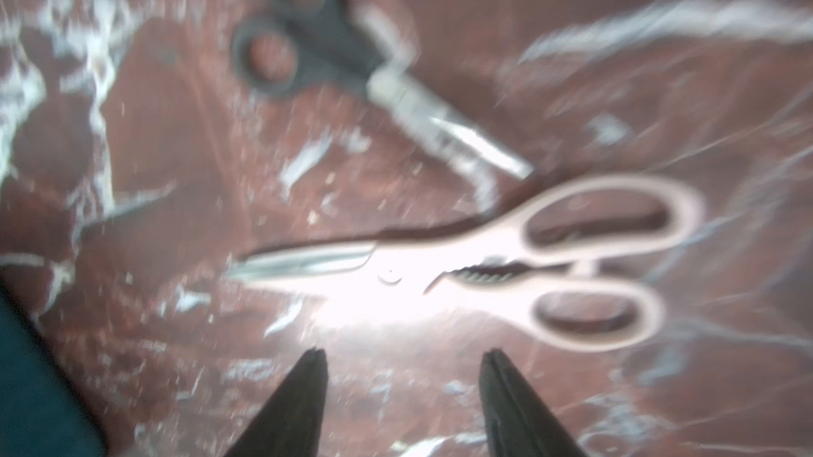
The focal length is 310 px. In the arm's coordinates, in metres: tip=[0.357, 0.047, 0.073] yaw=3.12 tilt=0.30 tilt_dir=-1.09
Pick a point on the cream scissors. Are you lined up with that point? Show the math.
Cream scissors: at (368, 270)
Where the gripper would land: (420, 280)
Error right in the picture: about -0.025 m
Error up in the picture: about 0.002 m
Picture right, in the arm's axes = (cos(yaw), sin(yaw)) = (cos(3.12), sin(3.12)) = (-1.000, 0.022)
Picture up, in the arm's axes = (-sin(yaw), cos(yaw)) = (-0.022, -1.000)
Move = error right * picture right + error up * picture up = -0.025 * (-1.000, 0.022) + 0.002 * (-0.022, -1.000) = (0.025, -0.003) m
Target = tip + move = (0.357, 0.047) + (0.025, -0.003) = (0.382, 0.044) m
Distance to move = sqrt(0.025^2 + (-0.003)^2) = 0.025 m
Lined up (within 0.02 m)? 0.025 >= 0.02, so no
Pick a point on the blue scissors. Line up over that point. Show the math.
Blue scissors: at (337, 57)
Where the gripper would land: (420, 280)
Error right in the picture: about -0.036 m
Error up in the picture: about 0.092 m
Picture right, in the arm's axes = (cos(yaw), sin(yaw)) = (cos(3.12), sin(3.12)) = (-1.000, 0.022)
Picture up, in the arm's axes = (-sin(yaw), cos(yaw)) = (-0.022, -1.000)
Move = error right * picture right + error up * picture up = -0.036 * (-1.000, 0.022) + 0.092 * (-0.022, -1.000) = (0.034, -0.093) m
Target = tip + move = (0.357, 0.047) + (0.034, -0.093) = (0.391, -0.046) m
Distance to move = sqrt(0.034^2 + (-0.093)^2) = 0.099 m
Lined up to begin with (within 0.02 m)? 0.099 >= 0.02, so no
